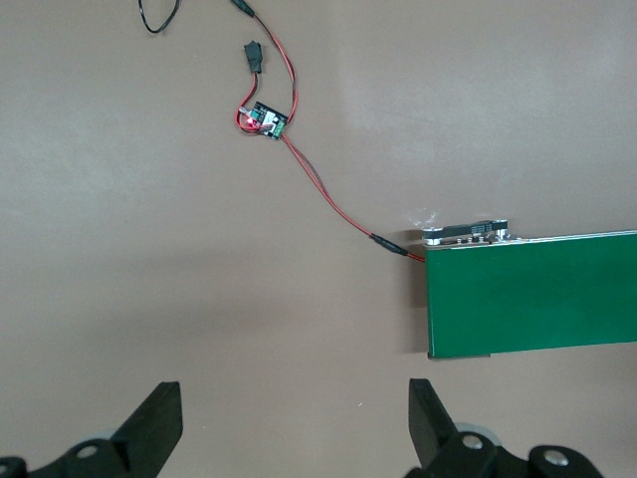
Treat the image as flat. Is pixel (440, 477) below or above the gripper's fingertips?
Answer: Pixel (440, 477) appears below the gripper's fingertips in the image.
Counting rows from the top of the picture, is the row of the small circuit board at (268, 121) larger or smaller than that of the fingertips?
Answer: The row number is smaller for the small circuit board at (268, 121).
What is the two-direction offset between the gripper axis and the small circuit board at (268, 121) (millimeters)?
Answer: The alignment correction needed for the small circuit board at (268, 121) in the gripper frame is 63 mm to the left and 195 mm up.
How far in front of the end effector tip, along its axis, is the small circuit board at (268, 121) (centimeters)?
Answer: The gripper's remaining advance to be level with the small circuit board at (268, 121) is 37.9 cm.
